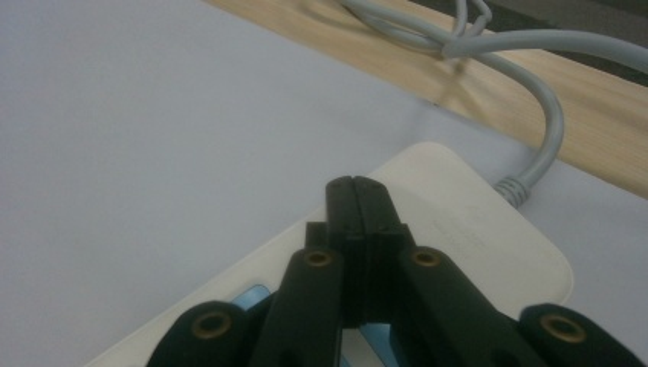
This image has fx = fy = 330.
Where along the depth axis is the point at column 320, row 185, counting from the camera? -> about 15.5 centimeters
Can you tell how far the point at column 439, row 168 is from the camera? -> about 12.3 centimeters
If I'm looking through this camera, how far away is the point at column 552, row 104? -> about 15.6 centimeters
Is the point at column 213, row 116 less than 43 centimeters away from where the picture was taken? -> yes
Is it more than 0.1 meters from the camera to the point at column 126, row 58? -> yes
